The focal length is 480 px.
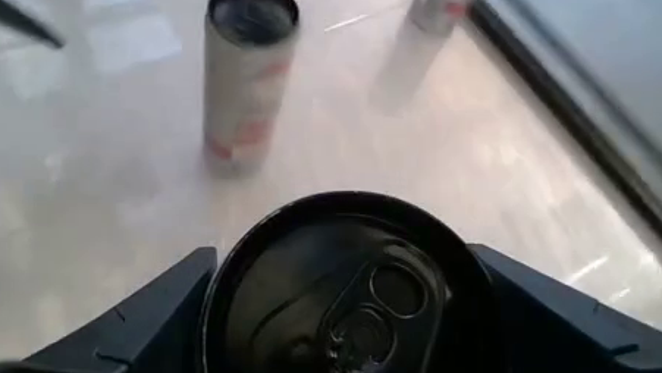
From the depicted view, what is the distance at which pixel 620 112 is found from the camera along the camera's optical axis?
1.852m

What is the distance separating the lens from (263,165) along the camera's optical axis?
0.404 m

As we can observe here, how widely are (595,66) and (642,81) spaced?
8.31 inches

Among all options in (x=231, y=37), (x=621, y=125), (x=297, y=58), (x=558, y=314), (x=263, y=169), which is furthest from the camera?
(x=621, y=125)

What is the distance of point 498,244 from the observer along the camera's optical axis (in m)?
0.434

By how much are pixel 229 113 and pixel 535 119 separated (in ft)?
1.136

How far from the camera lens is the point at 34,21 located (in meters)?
0.238

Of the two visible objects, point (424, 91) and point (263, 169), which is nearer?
point (263, 169)

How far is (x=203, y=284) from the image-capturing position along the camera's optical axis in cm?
8.7

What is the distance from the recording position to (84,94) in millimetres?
396

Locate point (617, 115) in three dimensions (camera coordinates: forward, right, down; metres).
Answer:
(1.841, 1.067, -0.266)

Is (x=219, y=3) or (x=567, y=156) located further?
(x=567, y=156)

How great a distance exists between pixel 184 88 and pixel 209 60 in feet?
0.491

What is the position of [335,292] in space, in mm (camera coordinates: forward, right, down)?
(88, 1, 20)

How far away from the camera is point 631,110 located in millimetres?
1873

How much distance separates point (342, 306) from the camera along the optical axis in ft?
0.282

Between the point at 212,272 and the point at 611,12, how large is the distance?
2519mm
